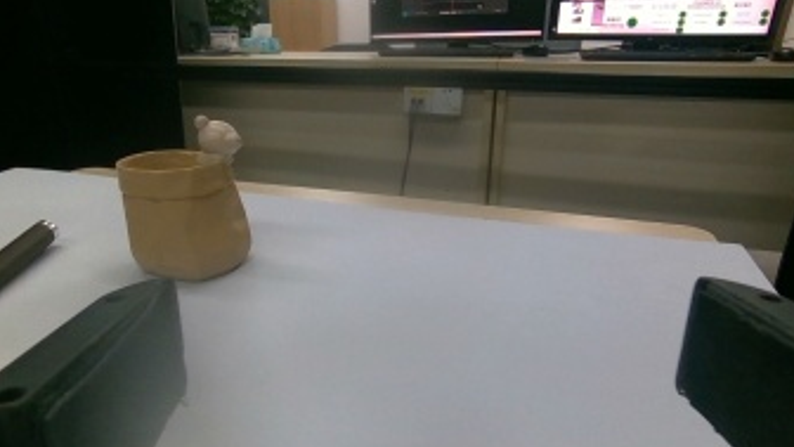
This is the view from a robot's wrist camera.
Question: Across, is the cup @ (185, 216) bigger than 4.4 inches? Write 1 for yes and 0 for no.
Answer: 0

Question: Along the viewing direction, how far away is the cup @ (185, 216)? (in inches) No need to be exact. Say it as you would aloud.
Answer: thirteen inches

